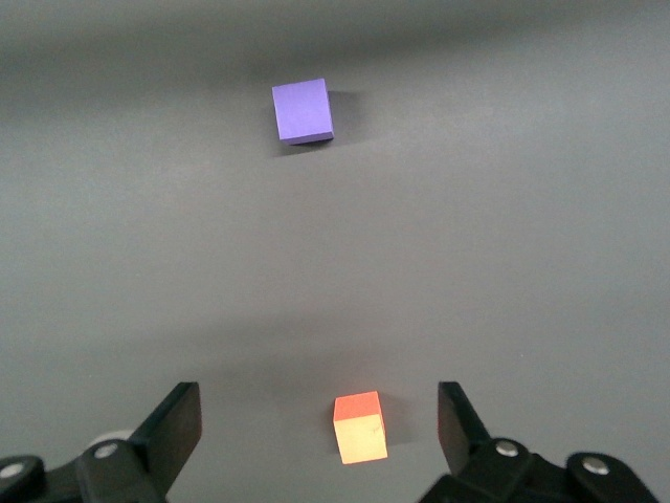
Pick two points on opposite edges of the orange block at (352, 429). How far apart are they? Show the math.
Real size ≈ 6.3 cm
Edge pixels: (335, 432), (383, 424)
Size in pixels = sqrt((383 - 335)^2 + (432 - 424)^2) = 49 px
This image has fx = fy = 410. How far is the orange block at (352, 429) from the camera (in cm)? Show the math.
Distance from the camera = focal length * real size / size in pixels = 410 * 6.3 / 49 = 52.7 cm
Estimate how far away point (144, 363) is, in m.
0.58
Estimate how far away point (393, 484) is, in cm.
59.5
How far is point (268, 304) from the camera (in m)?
0.56
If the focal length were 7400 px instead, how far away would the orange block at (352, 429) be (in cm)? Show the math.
Distance from the camera = focal length * real size / size in pixels = 7400 * 6.3 / 49 = 951.4 cm
